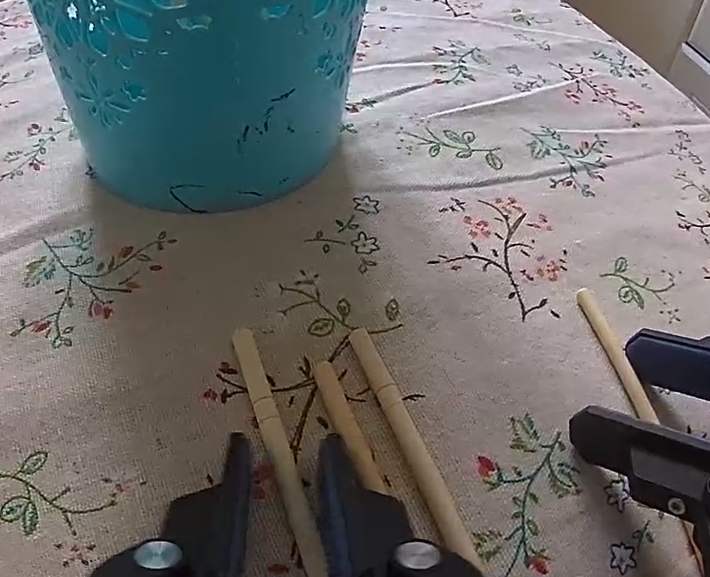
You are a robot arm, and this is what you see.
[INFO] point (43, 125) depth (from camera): 0.20 meters
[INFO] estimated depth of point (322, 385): 0.14 meters
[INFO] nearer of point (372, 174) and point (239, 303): Point (239, 303)
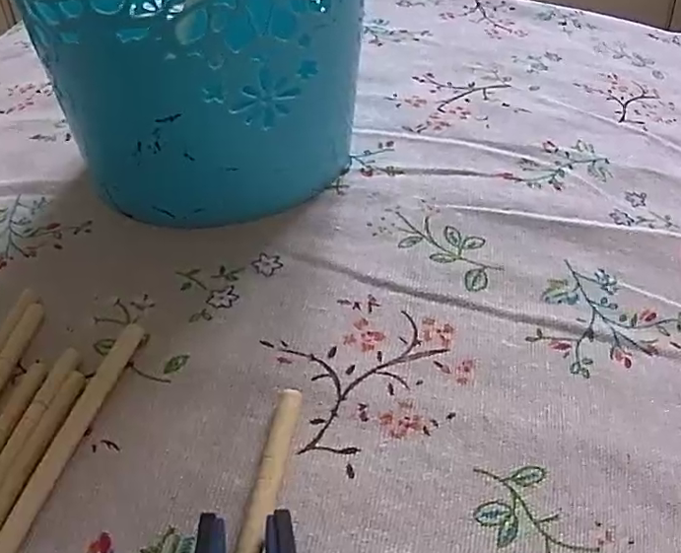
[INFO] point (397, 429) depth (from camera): 0.14 meters
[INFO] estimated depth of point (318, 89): 0.18 meters
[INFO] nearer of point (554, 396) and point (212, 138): Point (554, 396)
